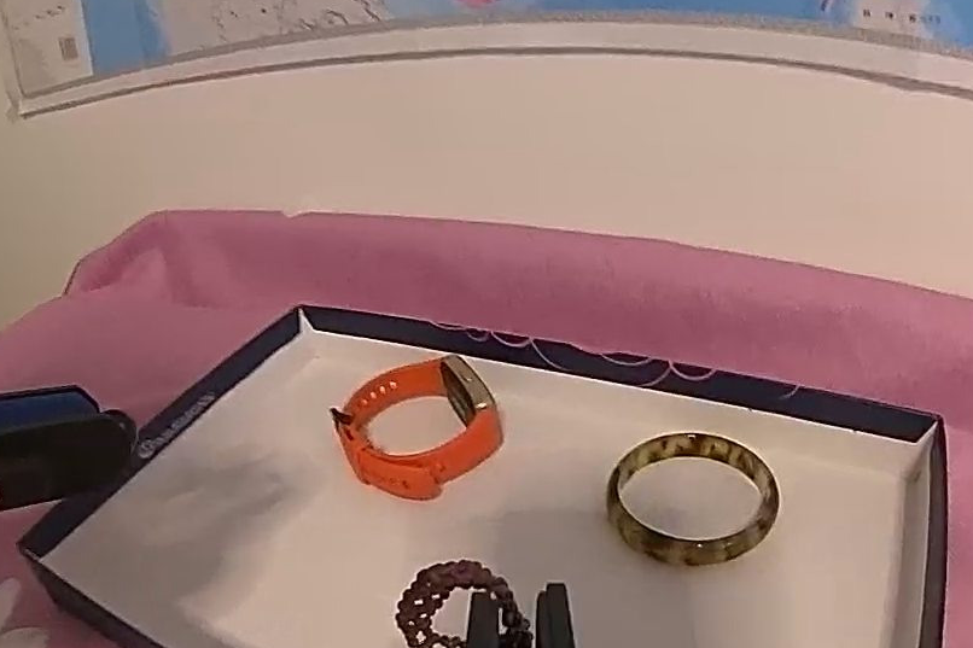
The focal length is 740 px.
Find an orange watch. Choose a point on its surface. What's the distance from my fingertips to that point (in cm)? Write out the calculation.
Where the fingertips would meet: pixel (516, 636), depth ~ 12.9 cm
Orange watch: pixel (415, 476), depth ~ 27.3 cm
Ahead = object depth - fingertip depth = 27.3 - 12.9 = 14.4 cm
Right of the fingertips ~ -3.6 cm
Down from the fingertips ~ -2.0 cm
Total distance = sqrt(ahead**2 + right**2 + down**2) = sqrt(14.4**2 + (-3.6)**2 + (-2.0)**2) = 15.0 cm
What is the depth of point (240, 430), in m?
0.33
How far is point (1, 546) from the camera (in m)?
0.28
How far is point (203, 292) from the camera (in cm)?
48.7
